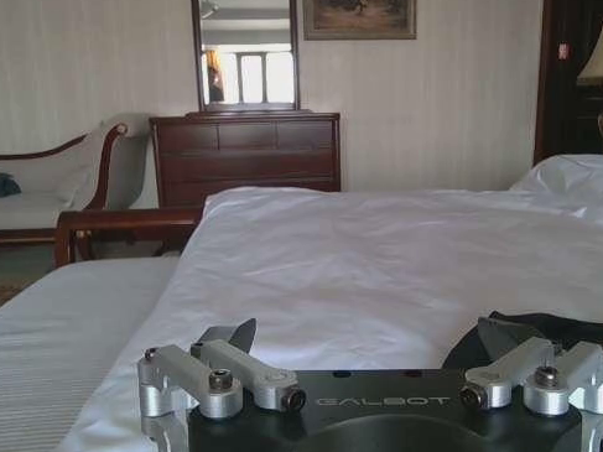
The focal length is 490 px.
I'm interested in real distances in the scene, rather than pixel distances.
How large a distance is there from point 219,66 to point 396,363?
3.110 m

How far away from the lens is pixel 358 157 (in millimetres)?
3511

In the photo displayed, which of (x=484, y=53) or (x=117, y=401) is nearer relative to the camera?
(x=117, y=401)

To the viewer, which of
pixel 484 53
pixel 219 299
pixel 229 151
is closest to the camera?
pixel 219 299

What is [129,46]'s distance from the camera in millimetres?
3282

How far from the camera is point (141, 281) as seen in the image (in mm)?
1334

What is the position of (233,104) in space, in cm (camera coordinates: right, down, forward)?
(-45.9, -82.8, 336.1)

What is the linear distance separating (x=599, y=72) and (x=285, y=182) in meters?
1.809

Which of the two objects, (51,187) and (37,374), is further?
(51,187)

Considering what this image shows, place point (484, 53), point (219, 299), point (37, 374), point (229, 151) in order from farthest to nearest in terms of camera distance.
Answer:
point (484, 53), point (229, 151), point (37, 374), point (219, 299)

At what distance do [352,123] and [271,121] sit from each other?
28.47 inches

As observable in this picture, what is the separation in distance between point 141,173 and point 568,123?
116.96 inches

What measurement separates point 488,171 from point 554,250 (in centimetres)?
289.4

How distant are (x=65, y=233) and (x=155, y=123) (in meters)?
1.509

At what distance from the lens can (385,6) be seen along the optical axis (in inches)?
129.18

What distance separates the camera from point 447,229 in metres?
1.054

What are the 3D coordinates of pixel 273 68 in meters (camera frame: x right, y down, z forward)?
(-0.189, -1.070, 3.323)

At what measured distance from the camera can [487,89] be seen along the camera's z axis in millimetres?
3437

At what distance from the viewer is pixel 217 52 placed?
3.280 m

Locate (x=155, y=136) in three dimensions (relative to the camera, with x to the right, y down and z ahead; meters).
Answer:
(-0.863, -0.531, 2.969)

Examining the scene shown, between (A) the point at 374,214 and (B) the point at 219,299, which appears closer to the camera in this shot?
(B) the point at 219,299

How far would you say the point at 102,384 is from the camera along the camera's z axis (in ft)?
1.733

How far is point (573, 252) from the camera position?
0.853 m
